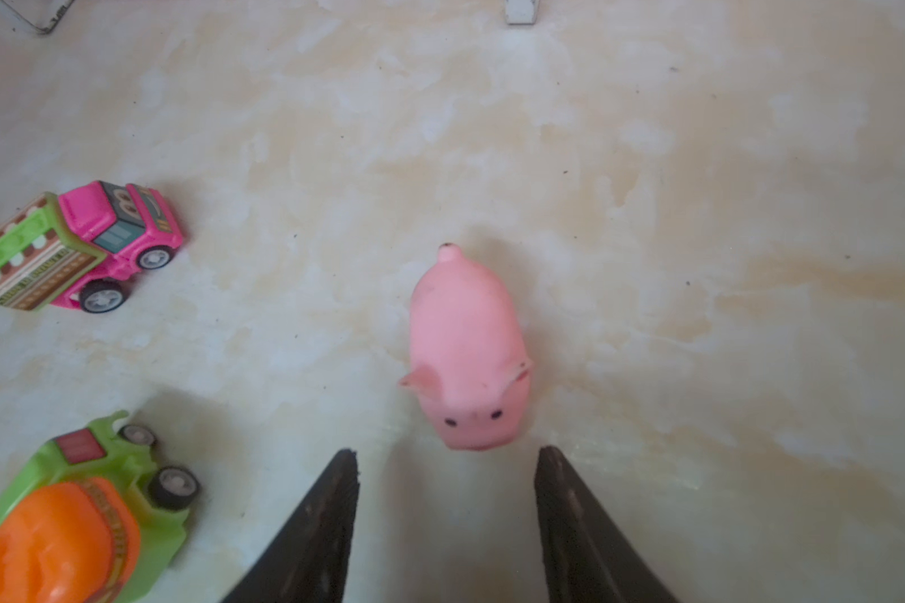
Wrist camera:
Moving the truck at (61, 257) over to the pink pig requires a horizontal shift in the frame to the right.
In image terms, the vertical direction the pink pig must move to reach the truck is up.
